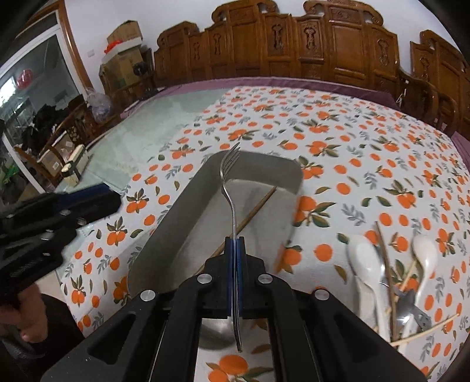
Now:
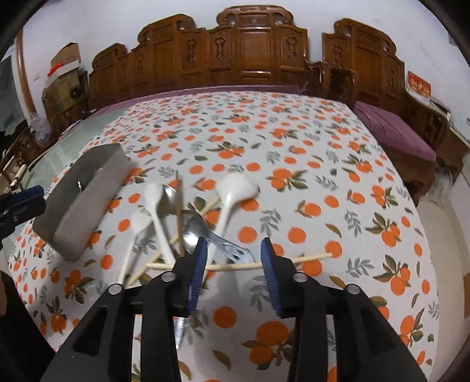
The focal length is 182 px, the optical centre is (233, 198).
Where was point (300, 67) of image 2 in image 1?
[392, 75]
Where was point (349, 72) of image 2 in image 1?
[448, 99]
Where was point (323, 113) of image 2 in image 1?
[443, 151]
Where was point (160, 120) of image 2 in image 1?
[293, 119]
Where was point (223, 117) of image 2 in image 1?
[374, 138]
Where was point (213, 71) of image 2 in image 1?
[304, 62]
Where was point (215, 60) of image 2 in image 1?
[305, 51]
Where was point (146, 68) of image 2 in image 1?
[225, 49]
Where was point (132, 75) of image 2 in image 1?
[207, 55]
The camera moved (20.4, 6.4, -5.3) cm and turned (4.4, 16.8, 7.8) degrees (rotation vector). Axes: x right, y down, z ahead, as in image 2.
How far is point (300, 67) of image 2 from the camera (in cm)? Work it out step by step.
Match in image 1: (392, 75)
Lens distortion: too large to triangulate
Estimated depth: about 90.1 cm
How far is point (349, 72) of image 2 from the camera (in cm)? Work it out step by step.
Match in image 1: (448, 99)
Lens distortion: too large to triangulate
Estimated depth: about 48.7 cm
